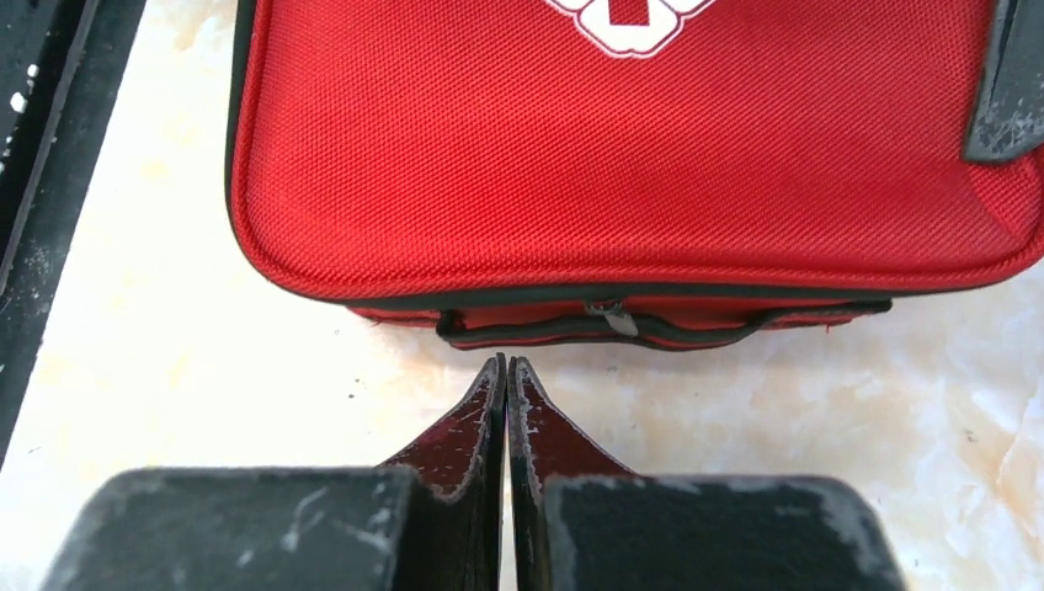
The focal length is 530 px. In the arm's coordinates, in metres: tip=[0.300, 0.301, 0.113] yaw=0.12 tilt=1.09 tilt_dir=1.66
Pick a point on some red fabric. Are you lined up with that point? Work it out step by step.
Red fabric: at (469, 156)
Spot straight below the gripper: (497, 391)
Gap right in the image ≈ -0.012 m
Gap up in the image ≈ 0.064 m
Image right, in the arm's axes = (cos(yaw), sin(yaw)) = (cos(0.12), sin(0.12)) = (0.993, 0.120)
Image up, in the arm's axes = (-sin(yaw), cos(yaw)) = (-0.120, 0.993)
Move = gap right × image right + gap up × image up = -0.012 × (0.993, 0.120) + 0.064 × (-0.120, 0.993) = (-0.020, 0.062) m
Goal = tip + move = (0.300, 0.301) + (-0.020, 0.062) = (0.280, 0.363) m
Distance to move = √((-0.020)² + 0.062²) = 0.065 m
Lined up (within 0.02 m)? 0.065 ≥ 0.02, so no
